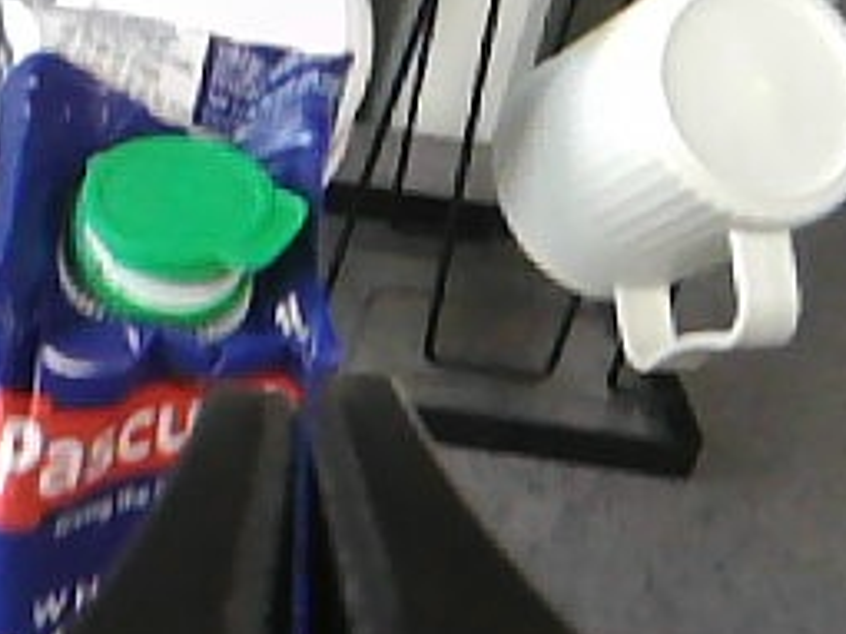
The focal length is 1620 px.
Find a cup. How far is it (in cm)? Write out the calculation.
Position in the image: (665, 151)
Endpoints: (607, 20), (798, 307)
Size in pixels = √((798 - 607)² + (307 - 20)²) = 345 px
Actual size ≈ 9.5 cm
Depth = focal length × actual size / size in pixels = 1620 × 9.5 / 345 = 44.6 cm
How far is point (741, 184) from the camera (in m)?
0.435
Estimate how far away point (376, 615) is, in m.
0.082
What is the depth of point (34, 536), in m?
0.242
